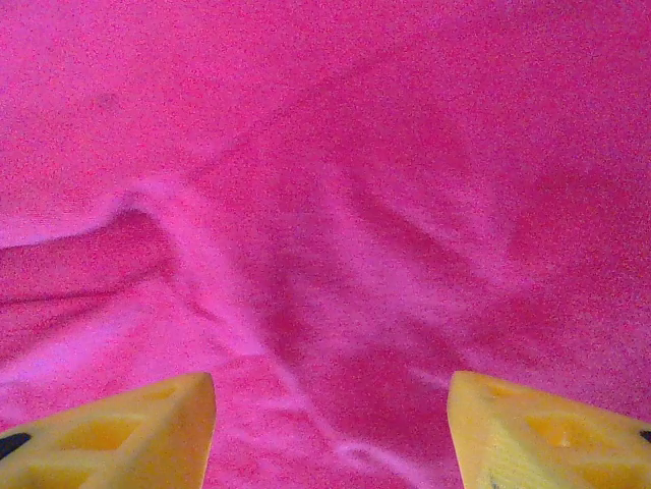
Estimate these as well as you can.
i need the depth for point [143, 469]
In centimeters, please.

6.0

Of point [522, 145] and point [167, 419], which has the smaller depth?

point [167, 419]

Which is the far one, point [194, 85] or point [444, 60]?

point [194, 85]

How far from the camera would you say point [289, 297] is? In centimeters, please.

13.7

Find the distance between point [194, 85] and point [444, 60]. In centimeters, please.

8.0

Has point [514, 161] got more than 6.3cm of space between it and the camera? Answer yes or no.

Yes

